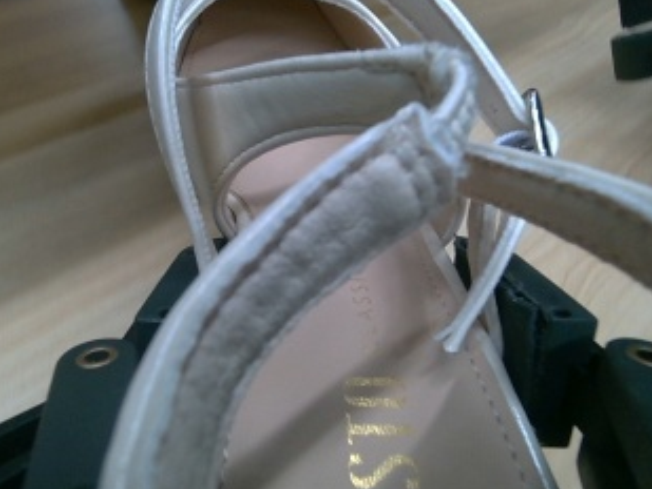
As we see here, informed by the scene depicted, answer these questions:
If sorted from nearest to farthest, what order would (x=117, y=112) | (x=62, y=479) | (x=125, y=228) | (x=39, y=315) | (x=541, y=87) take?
1. (x=62, y=479)
2. (x=39, y=315)
3. (x=125, y=228)
4. (x=117, y=112)
5. (x=541, y=87)

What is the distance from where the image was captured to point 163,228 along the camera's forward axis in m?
0.206

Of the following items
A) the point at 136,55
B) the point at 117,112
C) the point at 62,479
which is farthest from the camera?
the point at 136,55

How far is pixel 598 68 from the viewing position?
0.338m

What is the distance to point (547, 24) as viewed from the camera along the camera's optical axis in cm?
36.4

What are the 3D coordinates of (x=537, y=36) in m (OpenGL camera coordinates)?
(0.156, 0.154, -0.351)

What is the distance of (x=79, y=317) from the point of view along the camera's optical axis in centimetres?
17.6

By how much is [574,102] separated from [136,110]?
0.905 ft

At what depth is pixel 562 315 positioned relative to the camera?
0.246 ft

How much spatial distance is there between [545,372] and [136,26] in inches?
11.93

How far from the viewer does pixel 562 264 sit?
0.760 ft

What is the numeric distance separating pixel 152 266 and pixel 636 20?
321 millimetres

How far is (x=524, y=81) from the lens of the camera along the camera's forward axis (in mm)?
316

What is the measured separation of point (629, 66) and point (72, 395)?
0.921 ft

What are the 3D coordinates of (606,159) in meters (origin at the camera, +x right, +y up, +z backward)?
(0.166, 0.051, -0.282)

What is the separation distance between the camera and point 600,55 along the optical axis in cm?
34.8

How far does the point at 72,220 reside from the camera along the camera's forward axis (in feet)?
0.658

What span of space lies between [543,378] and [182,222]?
0.564 feet

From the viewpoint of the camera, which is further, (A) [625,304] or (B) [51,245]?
(A) [625,304]

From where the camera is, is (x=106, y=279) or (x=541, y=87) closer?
(x=106, y=279)

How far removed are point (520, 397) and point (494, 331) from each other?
1.2cm

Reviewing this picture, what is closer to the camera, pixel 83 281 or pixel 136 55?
pixel 83 281

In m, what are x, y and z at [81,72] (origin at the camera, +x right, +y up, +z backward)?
(-0.139, 0.098, -0.250)
